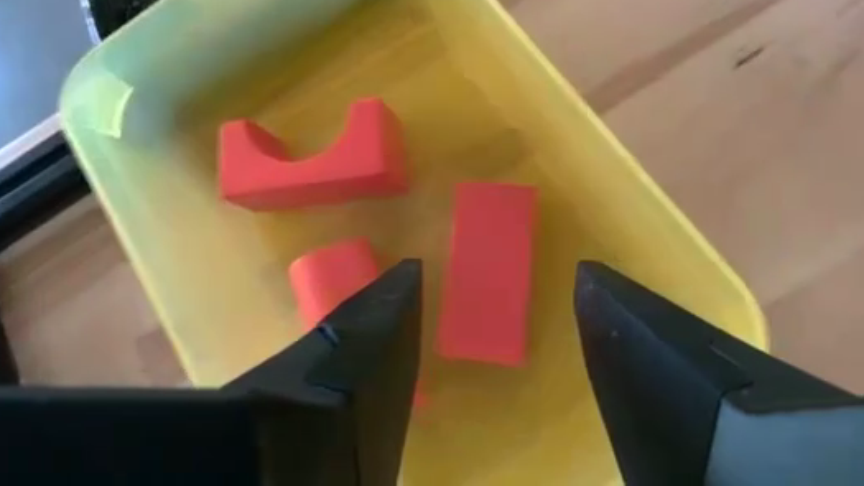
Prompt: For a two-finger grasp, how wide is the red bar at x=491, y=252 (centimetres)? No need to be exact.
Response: About 3 centimetres.

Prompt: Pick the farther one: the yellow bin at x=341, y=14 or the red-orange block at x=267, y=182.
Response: My answer is the yellow bin.

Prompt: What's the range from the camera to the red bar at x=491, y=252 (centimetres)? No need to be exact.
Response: That's 18 centimetres.

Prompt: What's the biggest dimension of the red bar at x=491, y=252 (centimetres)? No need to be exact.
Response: That's around 6 centimetres.

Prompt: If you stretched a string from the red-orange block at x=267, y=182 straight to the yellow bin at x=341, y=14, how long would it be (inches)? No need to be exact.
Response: About 3 inches.

